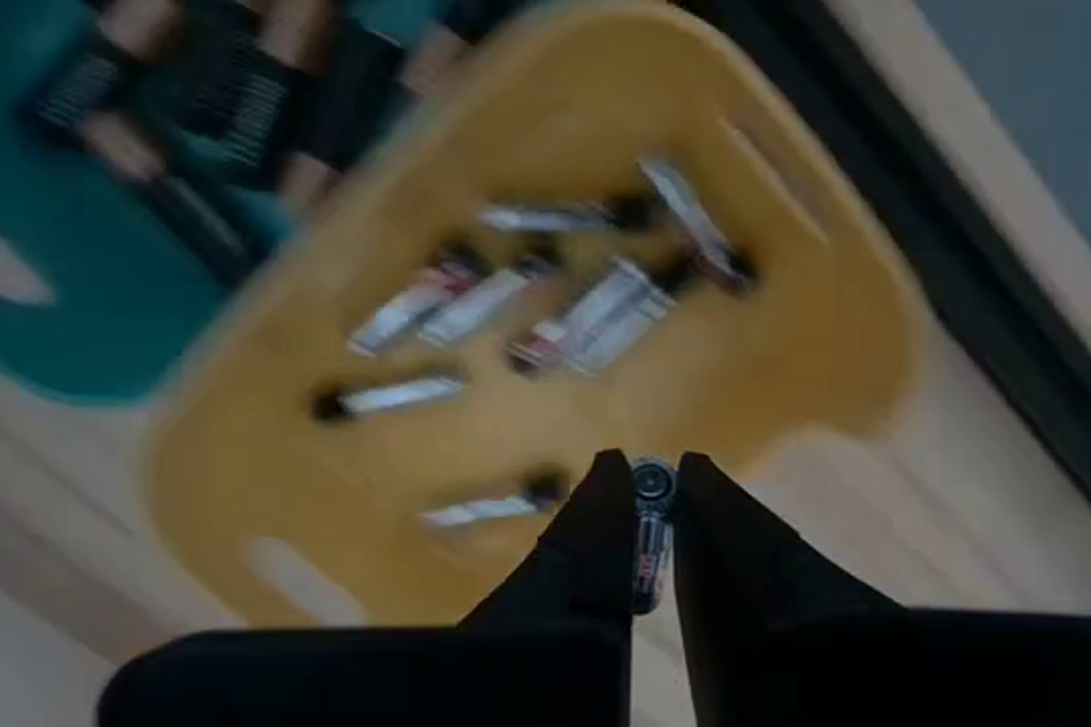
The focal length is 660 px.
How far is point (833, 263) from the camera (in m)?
0.170
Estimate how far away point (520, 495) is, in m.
0.201
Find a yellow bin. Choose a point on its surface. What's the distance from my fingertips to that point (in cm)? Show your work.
Where the fingertips would meet: at (638, 478), depth: about 10.9 cm
Yellow bin: at (792, 265), depth: about 17.4 cm
Ahead = object depth - fingertip depth = 17.4 - 10.9 = 6.5 cm
Right of the fingertips: about 4.7 cm
Down from the fingertips: about -4.5 cm
Straight-line distance = sqrt(ahead^2 + right^2 + down^2) = sqrt(6.5^2 + 4.7^2 + (-4.5)^2) = 9.2 cm
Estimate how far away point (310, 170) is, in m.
0.173
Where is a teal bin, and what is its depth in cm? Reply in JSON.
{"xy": [49, 312], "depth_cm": 18.7}
